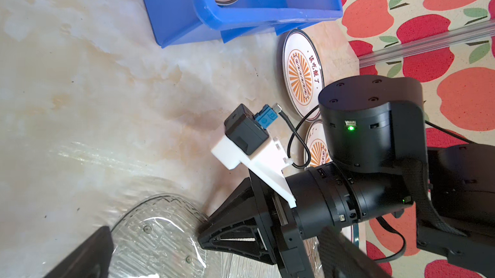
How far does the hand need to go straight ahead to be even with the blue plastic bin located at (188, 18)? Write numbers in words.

fourteen centimetres

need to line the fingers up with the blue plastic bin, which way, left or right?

left

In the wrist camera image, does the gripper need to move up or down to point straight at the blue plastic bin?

up

